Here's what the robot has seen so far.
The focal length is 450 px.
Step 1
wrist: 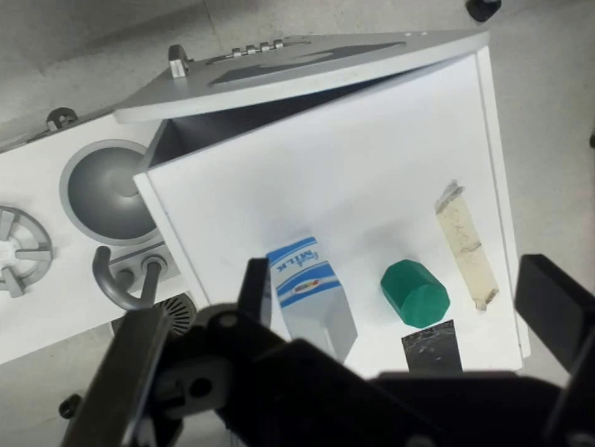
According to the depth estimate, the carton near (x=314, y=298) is 26.9 cm from the camera.
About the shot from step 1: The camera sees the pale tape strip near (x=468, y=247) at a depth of 37.4 cm.
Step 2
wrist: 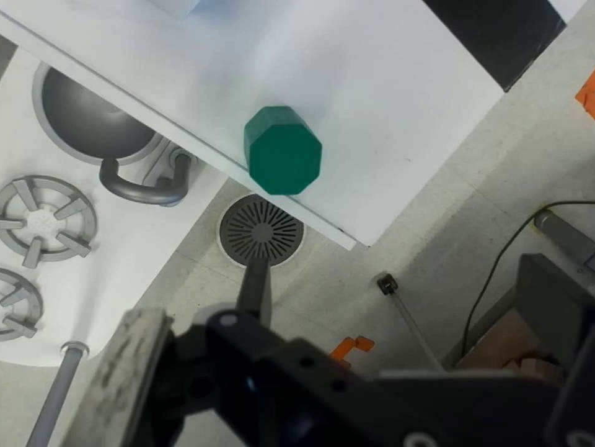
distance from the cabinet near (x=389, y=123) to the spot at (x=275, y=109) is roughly 7.1 cm
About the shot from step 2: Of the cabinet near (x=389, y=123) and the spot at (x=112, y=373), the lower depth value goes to the spot at (x=112, y=373).
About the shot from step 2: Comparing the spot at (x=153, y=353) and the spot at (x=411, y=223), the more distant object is the spot at (x=411, y=223).
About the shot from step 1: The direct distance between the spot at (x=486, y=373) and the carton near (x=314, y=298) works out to 17.2 cm.
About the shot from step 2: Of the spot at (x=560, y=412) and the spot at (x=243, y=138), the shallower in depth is the spot at (x=560, y=412).
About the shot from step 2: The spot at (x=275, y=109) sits 25.2 cm from the camera.
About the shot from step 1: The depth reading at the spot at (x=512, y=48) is 120.4 cm.
